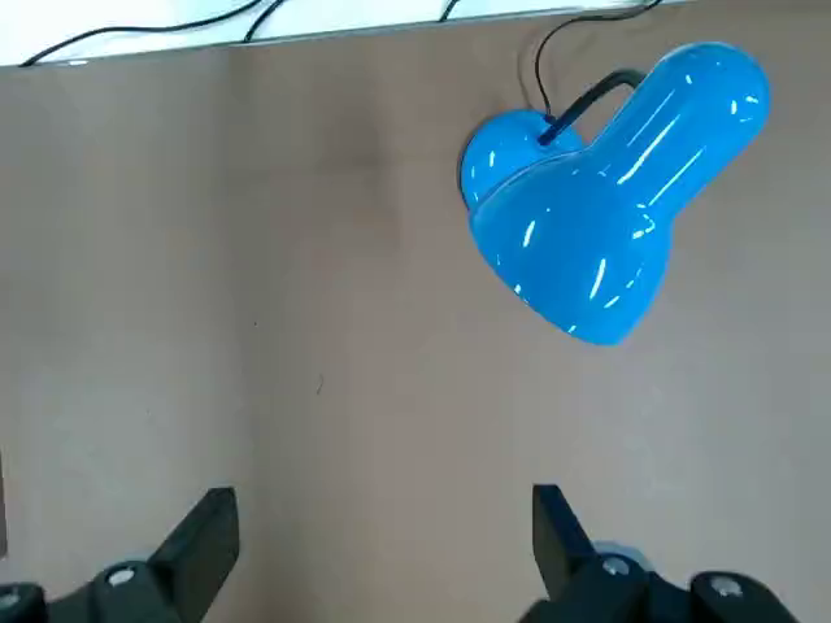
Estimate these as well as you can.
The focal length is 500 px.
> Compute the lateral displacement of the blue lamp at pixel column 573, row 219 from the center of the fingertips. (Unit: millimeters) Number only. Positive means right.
78
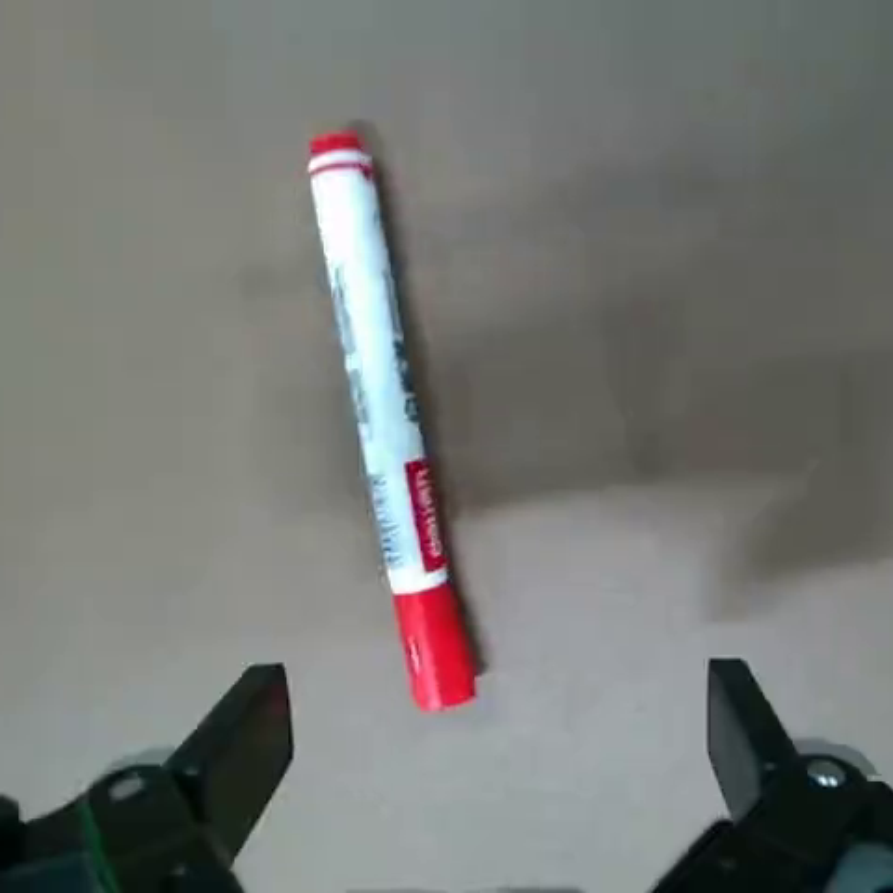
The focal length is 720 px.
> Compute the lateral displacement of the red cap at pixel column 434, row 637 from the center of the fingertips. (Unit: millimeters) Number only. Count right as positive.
-18
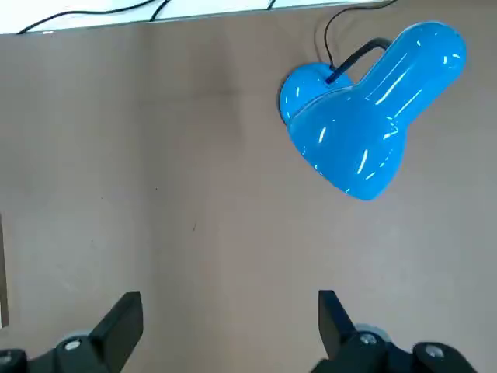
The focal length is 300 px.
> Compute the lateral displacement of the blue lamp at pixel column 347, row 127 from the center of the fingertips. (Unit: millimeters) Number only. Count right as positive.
83
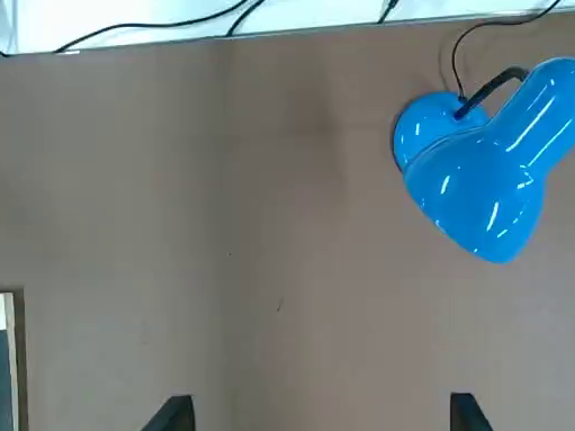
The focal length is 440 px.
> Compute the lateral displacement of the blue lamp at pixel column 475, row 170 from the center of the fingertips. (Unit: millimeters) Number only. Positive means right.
90
